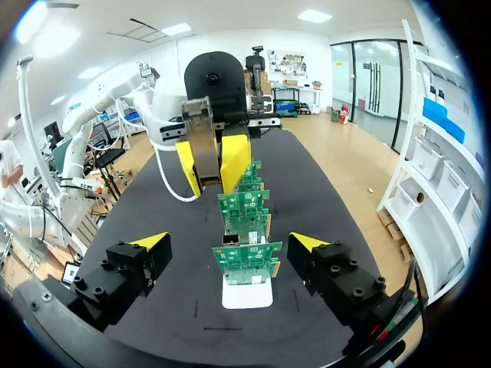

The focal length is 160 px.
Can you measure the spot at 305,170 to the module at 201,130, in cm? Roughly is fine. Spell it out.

forty-seven centimetres

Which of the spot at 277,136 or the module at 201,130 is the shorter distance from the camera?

the module at 201,130

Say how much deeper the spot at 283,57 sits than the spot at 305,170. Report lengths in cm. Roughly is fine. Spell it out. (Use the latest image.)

two hundred seventy-three centimetres

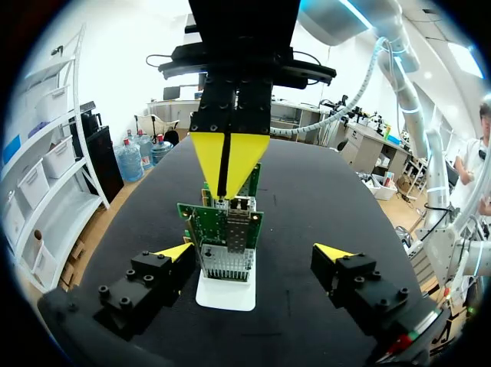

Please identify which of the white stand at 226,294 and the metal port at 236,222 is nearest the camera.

the metal port

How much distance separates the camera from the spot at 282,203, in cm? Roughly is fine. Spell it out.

thirty-five centimetres

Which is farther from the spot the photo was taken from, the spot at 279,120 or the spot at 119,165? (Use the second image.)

the spot at 279,120

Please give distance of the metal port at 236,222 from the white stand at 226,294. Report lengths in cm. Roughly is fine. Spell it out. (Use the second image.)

fifteen centimetres

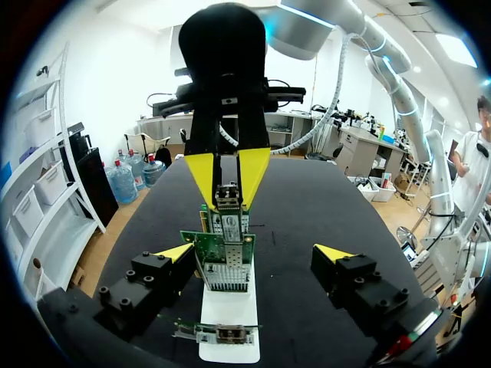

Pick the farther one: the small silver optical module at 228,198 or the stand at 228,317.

the stand

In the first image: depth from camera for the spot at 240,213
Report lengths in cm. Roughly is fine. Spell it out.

twenty-two centimetres

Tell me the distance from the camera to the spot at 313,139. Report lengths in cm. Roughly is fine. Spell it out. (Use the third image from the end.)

two hundred forty-seven centimetres

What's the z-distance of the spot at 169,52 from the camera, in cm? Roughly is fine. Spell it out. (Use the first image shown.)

three hundred three centimetres

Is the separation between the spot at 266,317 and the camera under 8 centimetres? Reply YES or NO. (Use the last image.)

NO

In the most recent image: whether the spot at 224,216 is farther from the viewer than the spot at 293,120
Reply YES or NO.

NO

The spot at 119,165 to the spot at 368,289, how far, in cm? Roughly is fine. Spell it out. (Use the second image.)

one hundred ninety-nine centimetres

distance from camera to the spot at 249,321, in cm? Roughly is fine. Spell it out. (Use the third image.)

seventeen centimetres

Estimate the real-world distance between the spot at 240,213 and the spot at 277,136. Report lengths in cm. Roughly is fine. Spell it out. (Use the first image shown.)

fifty-nine centimetres

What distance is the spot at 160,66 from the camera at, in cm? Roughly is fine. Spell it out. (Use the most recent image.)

two hundred one centimetres

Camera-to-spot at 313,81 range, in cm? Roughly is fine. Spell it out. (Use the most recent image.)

two hundred twenty-eight centimetres

